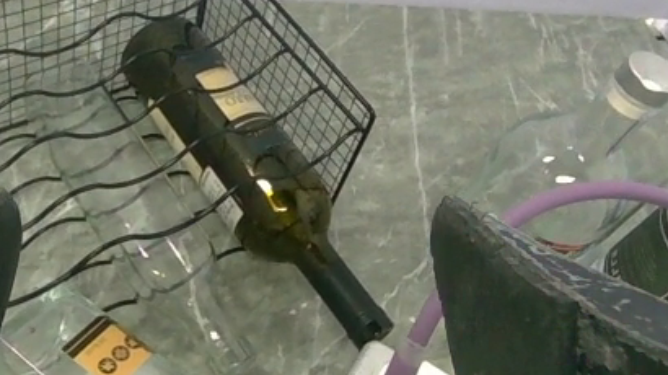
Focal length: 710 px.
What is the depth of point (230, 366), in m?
0.480
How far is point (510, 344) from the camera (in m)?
0.105
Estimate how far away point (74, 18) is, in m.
0.658
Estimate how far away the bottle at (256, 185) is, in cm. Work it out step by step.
Actual span ≈ 7.2 cm
Endpoints: (220, 213), (300, 153)
Span in the image = √((300 − 220)² + (213 − 153)²) = 100 px
Depth = focal length × actual span / span in the image = 710 × 7.2 / 100 = 51.1 cm
